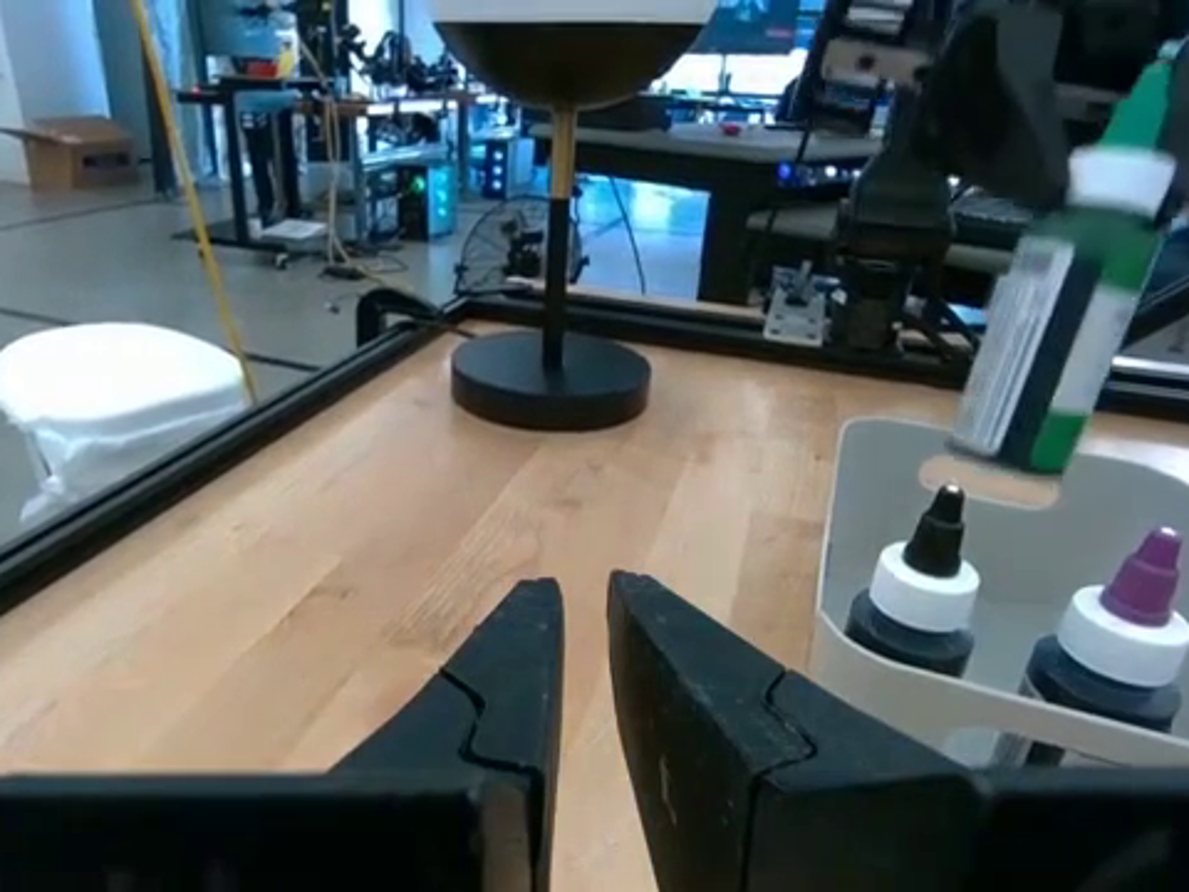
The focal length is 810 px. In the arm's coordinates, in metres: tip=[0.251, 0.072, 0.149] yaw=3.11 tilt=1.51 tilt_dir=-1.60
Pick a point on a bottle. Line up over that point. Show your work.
Bottle: pixel (1056, 283)
Spot straight below the gripper: below the image
Gap right in the image ≈ 0.151 m
Gap up in the image ≈ 0.145 m
Image right, in the arm's axes = (cos(yaw), sin(yaw)) = (cos(3.11), sin(3.11)) = (-1.000, 0.032)
Image up, in the arm's axes = (-sin(yaw), cos(yaw)) = (-0.032, -1.000)
Move = gap right * image right + gap up * image up = 0.151 * (-1.000, 0.032) + 0.145 * (-0.032, -1.000) = (-0.156, -0.140) m
Goal = tip + move = (0.251, 0.072) + (-0.156, -0.140) = (0.095, -0.068) m
Length of the move = sqrt((-0.156)^2 + (-0.140)^2) = 0.210 m
Lined up already (within 0.02 m)? 0.210 >= 0.02, so no
